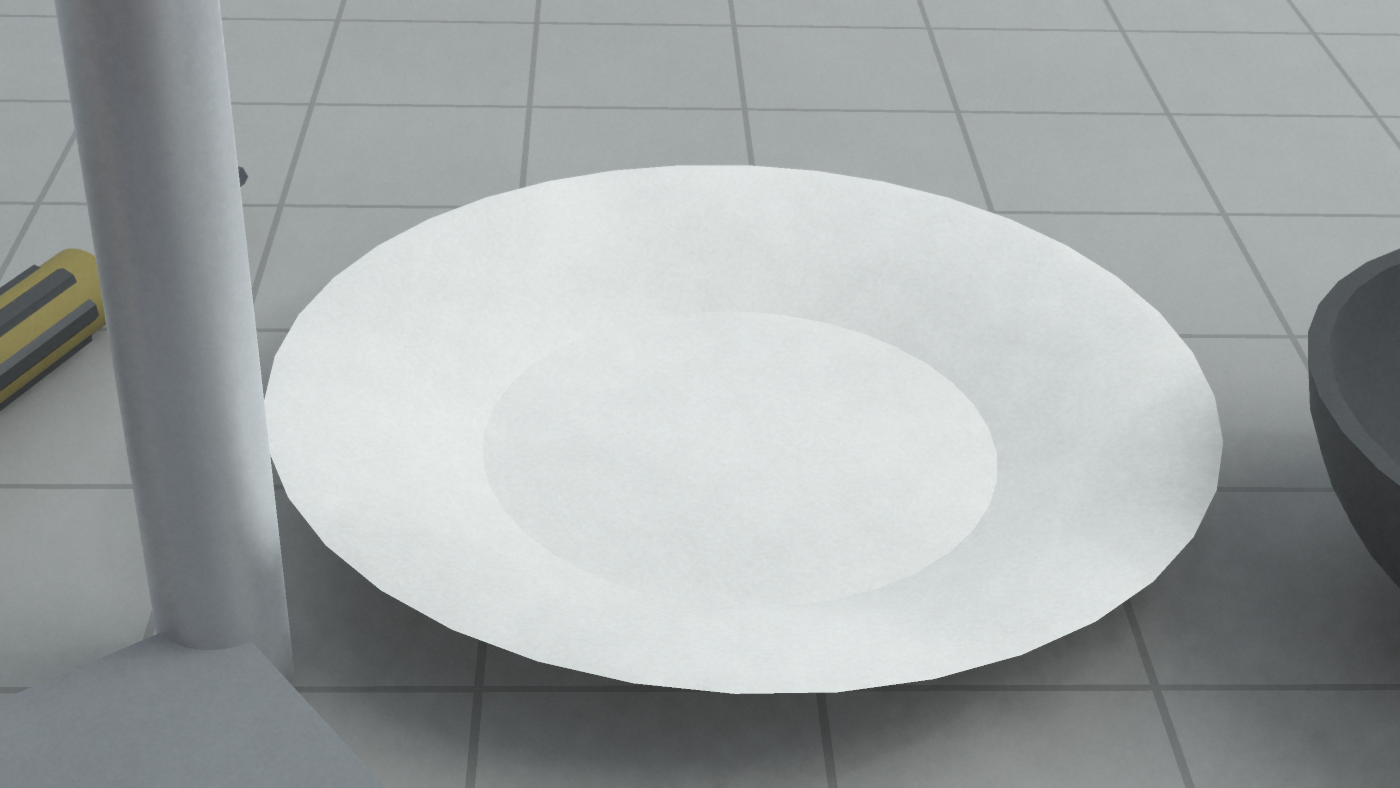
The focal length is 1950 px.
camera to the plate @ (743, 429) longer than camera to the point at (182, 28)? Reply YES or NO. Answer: YES
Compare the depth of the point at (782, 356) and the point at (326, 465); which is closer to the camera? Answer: The point at (326, 465)
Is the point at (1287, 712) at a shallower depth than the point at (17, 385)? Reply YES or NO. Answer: YES
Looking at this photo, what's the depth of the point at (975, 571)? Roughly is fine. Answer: Approx. 27 cm
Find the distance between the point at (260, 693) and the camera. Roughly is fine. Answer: Approx. 24 cm
